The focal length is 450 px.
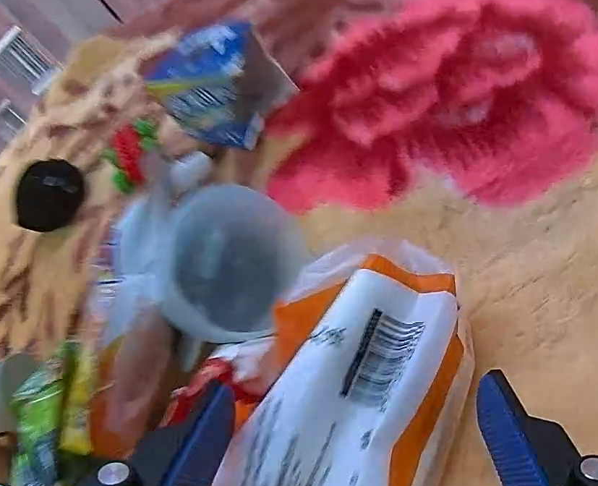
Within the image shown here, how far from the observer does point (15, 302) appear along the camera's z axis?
320mm

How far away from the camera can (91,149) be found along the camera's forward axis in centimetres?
37.6

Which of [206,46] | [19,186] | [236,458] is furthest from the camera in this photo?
[19,186]

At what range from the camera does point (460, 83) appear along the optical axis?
0.669 feet

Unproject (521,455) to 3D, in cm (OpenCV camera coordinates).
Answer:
(4.5, 4.4, 7.5)

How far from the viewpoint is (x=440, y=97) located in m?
0.206

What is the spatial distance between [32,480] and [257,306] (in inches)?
5.16

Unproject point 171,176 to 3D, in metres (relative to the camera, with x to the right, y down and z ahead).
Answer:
(-0.064, -0.034, 0.215)

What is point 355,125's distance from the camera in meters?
0.224

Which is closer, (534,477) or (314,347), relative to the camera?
(534,477)

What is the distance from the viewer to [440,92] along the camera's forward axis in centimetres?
20.7

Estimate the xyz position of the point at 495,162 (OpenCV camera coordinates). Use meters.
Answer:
(0.083, -0.036, 0.176)

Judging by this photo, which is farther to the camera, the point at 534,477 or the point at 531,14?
the point at 531,14

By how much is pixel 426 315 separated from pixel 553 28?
0.605 ft

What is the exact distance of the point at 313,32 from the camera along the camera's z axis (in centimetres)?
29.2

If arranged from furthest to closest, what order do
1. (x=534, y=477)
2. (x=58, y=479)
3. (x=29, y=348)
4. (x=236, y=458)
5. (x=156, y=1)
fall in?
(x=156, y=1) > (x=29, y=348) > (x=58, y=479) > (x=236, y=458) > (x=534, y=477)

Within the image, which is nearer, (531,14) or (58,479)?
(58,479)

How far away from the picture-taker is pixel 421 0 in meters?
0.255

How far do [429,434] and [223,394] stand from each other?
5.8 cm

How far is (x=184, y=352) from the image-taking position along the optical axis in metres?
0.194

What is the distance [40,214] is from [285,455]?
309 millimetres

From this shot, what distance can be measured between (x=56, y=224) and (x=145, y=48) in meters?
0.228

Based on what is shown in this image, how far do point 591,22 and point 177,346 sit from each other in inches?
10.76
